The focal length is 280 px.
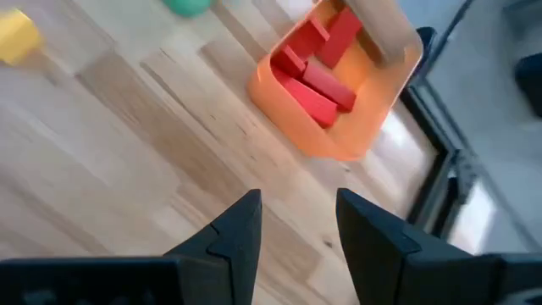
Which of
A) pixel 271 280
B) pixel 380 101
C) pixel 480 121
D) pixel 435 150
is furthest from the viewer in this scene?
pixel 480 121

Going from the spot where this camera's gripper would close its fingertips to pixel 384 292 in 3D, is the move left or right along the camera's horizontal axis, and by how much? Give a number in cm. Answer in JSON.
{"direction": "right", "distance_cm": 1.7}

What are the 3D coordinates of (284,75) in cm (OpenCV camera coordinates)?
(0.8, -8.0, 28.4)

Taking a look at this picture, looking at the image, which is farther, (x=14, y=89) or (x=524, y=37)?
(x=524, y=37)

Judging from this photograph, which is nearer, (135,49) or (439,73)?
(135,49)

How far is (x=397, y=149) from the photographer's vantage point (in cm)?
38.5

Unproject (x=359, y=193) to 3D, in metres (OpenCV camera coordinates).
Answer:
(0.106, 0.051, 0.351)

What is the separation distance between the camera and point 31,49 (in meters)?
0.199

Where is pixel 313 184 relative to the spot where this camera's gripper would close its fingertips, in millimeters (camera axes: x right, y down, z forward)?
(33, 17, 209)

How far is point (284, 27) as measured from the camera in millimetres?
306

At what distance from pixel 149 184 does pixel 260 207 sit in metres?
0.173

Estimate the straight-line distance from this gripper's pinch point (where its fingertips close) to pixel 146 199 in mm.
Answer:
172

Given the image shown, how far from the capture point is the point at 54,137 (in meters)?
0.202

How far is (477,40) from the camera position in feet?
7.513

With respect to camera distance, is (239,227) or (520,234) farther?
(520,234)

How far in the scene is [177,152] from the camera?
24.5 cm

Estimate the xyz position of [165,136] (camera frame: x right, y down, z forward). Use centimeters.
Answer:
(-9.7, -1.5, 24.1)

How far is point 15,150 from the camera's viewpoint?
0.191 meters

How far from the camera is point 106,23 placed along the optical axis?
224mm

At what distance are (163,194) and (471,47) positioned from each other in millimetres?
2767

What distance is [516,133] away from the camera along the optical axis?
2469 mm

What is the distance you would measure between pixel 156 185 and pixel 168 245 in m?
0.052

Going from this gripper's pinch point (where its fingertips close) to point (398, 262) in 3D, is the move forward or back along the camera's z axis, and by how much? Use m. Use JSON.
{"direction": "back", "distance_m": 0.047}

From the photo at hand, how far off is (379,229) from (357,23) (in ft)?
1.035

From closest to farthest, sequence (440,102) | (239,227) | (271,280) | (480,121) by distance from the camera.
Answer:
(239,227) → (271,280) → (440,102) → (480,121)

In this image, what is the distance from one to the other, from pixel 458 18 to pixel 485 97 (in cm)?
68.0

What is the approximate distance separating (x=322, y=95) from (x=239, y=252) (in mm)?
265
